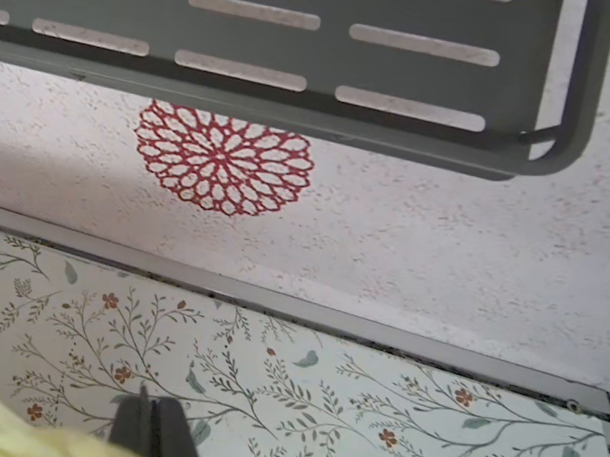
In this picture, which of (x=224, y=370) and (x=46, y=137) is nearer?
(x=46, y=137)

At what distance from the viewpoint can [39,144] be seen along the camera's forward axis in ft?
1.578

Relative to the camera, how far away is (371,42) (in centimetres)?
28.9

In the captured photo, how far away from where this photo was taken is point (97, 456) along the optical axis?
76 millimetres

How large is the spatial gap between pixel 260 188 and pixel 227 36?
0.785ft

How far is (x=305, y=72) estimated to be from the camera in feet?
0.904

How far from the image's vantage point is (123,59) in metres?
0.262

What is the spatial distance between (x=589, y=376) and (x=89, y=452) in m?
0.674

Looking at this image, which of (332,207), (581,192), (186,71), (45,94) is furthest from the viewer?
(332,207)

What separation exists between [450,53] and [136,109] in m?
0.264

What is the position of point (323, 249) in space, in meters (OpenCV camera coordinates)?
(0.014, 0.018, 0.562)

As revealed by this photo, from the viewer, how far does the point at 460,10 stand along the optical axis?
0.287 m

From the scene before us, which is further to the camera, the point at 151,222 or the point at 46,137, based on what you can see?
the point at 151,222

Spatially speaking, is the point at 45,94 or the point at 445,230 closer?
the point at 45,94

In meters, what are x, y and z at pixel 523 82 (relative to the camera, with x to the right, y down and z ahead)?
(0.106, -0.073, 0.292)

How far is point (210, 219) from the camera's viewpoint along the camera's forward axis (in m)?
0.548

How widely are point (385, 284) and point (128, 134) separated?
315mm

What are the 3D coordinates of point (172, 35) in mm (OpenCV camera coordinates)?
(-73, -102, 263)

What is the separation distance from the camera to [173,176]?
500mm

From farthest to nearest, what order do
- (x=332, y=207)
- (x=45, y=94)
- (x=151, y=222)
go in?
(x=151, y=222), (x=332, y=207), (x=45, y=94)

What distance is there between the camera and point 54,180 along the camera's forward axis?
522 mm

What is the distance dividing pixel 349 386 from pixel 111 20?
1.402 ft

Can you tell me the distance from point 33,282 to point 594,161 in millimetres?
523
